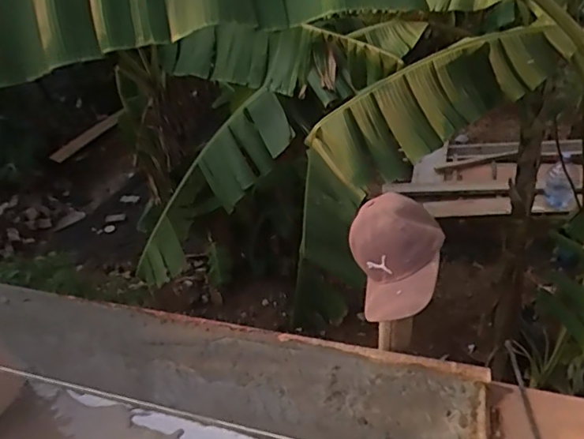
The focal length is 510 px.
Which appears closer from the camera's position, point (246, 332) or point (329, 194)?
point (246, 332)

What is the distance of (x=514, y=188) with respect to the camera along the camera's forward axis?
2.446 meters

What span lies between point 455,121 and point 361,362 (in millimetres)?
812

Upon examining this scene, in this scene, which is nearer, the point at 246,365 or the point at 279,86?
the point at 246,365

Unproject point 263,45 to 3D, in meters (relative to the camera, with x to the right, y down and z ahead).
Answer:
(-0.119, -0.719, 2.109)

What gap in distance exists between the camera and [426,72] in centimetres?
160.0

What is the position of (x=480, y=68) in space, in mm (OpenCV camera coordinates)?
(581, -467, 1577)

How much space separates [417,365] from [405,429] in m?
0.146

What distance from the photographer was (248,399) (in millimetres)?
1062

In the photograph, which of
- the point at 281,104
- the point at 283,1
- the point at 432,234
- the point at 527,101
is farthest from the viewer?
the point at 527,101

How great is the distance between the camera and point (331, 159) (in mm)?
1733

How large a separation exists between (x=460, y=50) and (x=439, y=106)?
0.186 m

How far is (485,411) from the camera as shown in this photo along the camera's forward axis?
0.981m

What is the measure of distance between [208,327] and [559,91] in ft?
6.059

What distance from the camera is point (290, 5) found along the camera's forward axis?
1.319m

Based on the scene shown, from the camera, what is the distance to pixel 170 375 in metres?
1.140

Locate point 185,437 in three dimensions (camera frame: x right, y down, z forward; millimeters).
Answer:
(-109, 222, 520)

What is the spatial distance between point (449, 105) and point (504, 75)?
19.9cm

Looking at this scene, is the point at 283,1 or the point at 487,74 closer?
the point at 283,1

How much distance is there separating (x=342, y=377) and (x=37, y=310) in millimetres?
880

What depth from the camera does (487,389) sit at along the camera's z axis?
103.2 cm

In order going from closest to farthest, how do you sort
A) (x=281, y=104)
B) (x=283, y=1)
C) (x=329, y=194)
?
1. (x=283, y=1)
2. (x=329, y=194)
3. (x=281, y=104)

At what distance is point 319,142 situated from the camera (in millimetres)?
1712
